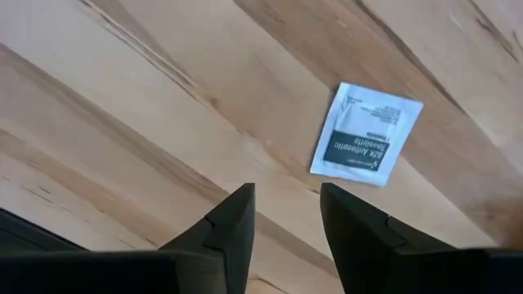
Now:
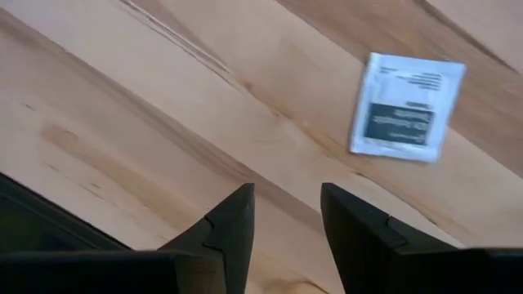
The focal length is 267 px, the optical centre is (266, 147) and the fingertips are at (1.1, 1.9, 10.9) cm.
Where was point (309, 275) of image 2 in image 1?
[263, 275]
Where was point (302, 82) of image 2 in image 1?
[270, 104]
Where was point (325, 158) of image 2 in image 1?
[285, 176]
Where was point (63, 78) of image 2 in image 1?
out of view
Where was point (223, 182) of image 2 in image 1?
[184, 192]
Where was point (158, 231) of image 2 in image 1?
[117, 235]
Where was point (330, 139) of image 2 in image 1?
[292, 159]
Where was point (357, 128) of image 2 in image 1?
[319, 152]
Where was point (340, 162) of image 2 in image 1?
[299, 180]
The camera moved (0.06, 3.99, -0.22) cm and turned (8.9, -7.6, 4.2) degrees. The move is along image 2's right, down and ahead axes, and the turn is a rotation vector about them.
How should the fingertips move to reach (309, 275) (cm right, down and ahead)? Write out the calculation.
Same point in image 1: (263, 275)
Lens distortion: small
Without the rotation = (263, 275) rotated by (-8.9, 7.6, -4.2) degrees = (312, 331)
Parallax in y = 331 - 275 = 56 px
Pixels from centre = 331 - 147 = 184 px
Depth = (focal length * move down - pixels from centre * move ahead) / parallax = (267 * 3.99 - 184 * (-0.22)) / 56 = (1065.33 - (-40.48)) / 56 = 1105.81 / 56 = 19.7 cm
Right of the camera = (x - centre x) * depth / focal length = (309 - 266) * 19.7 / 267 = 3.2 cm
Down from the camera = (y - centre y) * depth / focal length = (275 - 147) * 19.7 / 267 = 9.4 cm
From the fingertips = (right, down, depth) - fingertips = (3.2, 9.4, 19.7) - (1.1, 1.9, 10.9) = (2.1, 7.5, 8.8) cm
Would closing now pinch that exact spot? no
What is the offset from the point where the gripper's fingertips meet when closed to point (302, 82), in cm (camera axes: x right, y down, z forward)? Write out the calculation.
Same point in image 1: (270, 104)
Lens distortion: small
Without the rotation = (270, 104) rotated by (-8.9, 7.6, -4.2) degrees = (304, 144)
Parallax in y = 144 - 82 = 62 px
Pixels from centre = 144 - 147 = -3 px
Depth = (focal length * move down - pixels from centre * move ahead) / parallax = (267 * 3.99 - (-3) * (-0.22)) / 62 = (1065.33 - 0.66) / 62 = 1064.67 / 62 = 17.2 cm
Right of the camera = (x - centre x) * depth / focal length = (302 - 266) * 17.2 / 267 = 2.3 cm
Down from the camera = (y - centre y) * depth / focal length = (82 - 147) * 17.2 / 267 = -4.2 cm
From the fingertips = (right, down, depth) - fingertips = (2.3, -4.2, 17.2) - (1.1, 1.9, 10.9) = (1.2, -6.1, 6.3) cm
Would closing now pinch that exact spot? no
